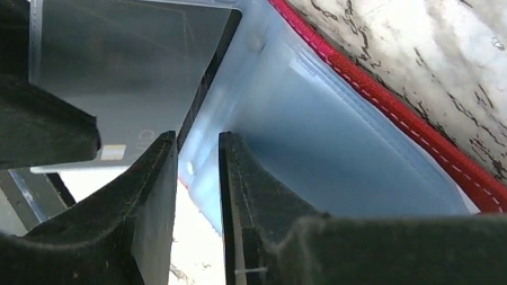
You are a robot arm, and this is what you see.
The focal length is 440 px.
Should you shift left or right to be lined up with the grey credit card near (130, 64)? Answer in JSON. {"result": "left"}
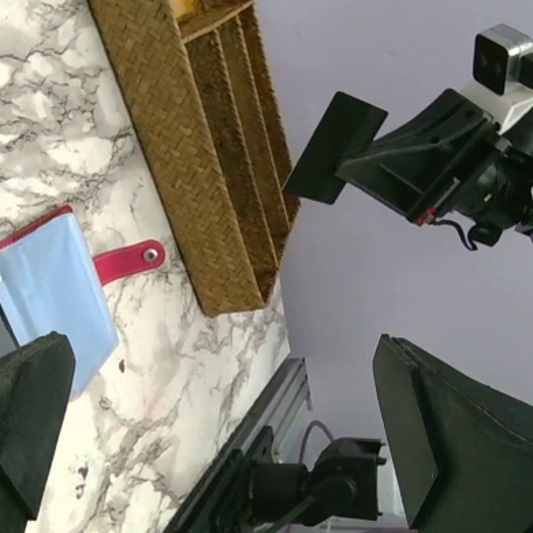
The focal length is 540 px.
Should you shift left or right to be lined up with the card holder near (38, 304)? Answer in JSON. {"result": "left"}
